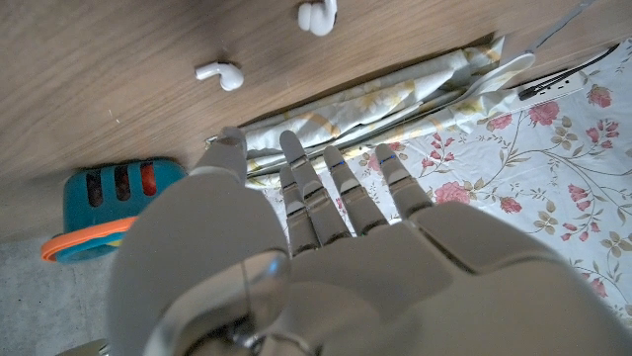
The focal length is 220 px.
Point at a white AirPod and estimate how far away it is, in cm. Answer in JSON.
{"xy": [317, 14], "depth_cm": 13.6}
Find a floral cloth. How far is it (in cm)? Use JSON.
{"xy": [536, 167], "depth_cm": 51.6}
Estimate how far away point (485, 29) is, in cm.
21.8
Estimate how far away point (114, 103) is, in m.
0.169
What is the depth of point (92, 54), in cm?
12.4
